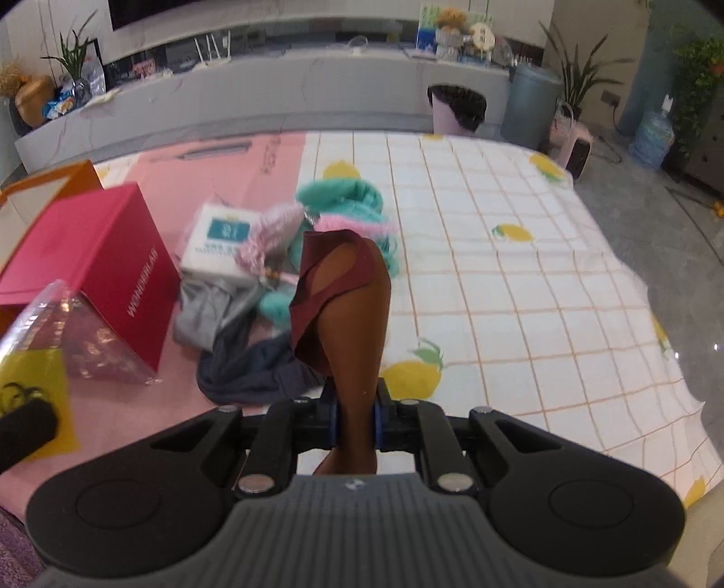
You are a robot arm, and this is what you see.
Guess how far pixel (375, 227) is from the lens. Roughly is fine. 1 foot
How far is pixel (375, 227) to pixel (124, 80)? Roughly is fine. 7 feet
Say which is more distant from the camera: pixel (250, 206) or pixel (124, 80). pixel (124, 80)
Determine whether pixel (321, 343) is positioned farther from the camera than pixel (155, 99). nope
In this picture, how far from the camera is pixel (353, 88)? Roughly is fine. 5 feet
